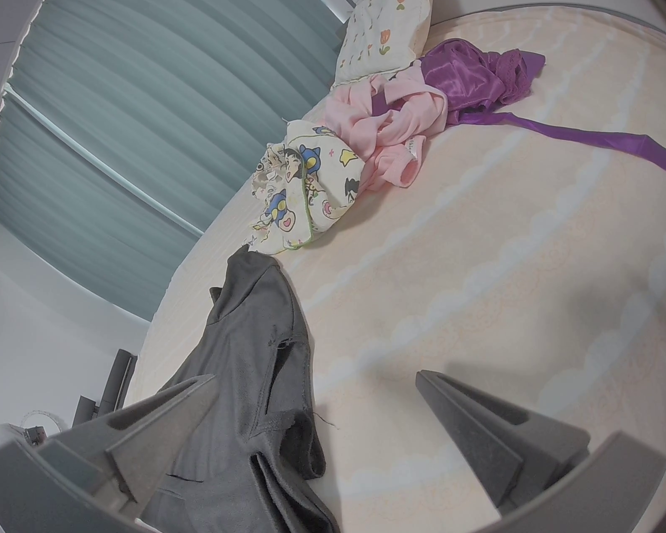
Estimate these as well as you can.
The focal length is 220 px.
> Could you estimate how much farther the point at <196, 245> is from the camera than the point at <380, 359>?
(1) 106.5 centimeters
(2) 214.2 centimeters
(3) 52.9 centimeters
1
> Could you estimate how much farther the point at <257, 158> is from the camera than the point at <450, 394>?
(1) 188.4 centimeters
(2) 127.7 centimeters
2
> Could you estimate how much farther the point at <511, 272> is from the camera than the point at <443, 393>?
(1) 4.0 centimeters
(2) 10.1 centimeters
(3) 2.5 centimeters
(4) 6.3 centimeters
1
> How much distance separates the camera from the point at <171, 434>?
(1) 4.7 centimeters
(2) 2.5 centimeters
1
